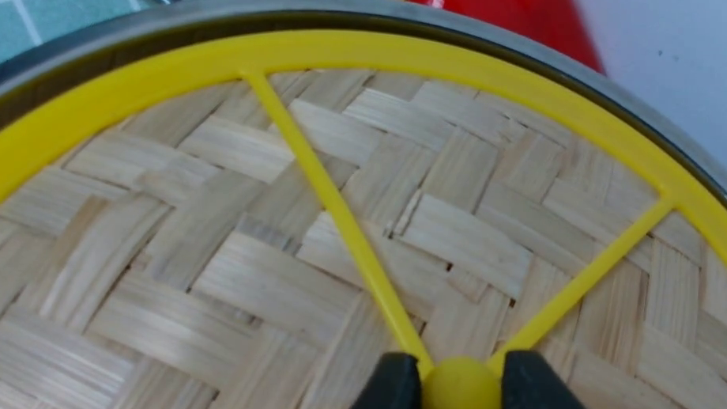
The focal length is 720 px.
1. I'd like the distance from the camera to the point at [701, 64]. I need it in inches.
9.4 in or so.
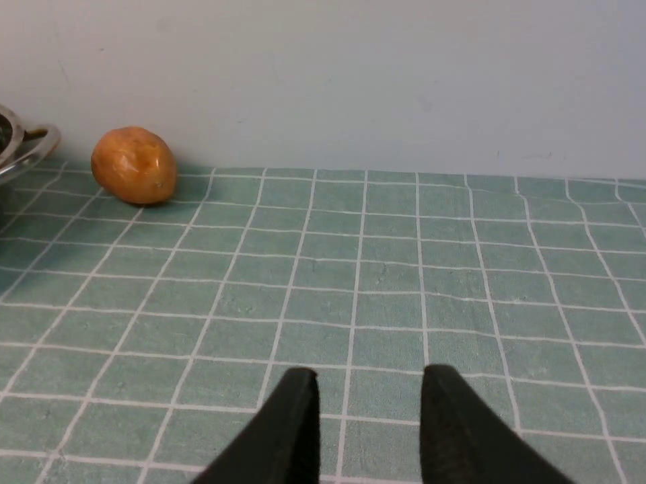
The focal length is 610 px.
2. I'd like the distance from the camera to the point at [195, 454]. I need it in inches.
11.7 in or so.
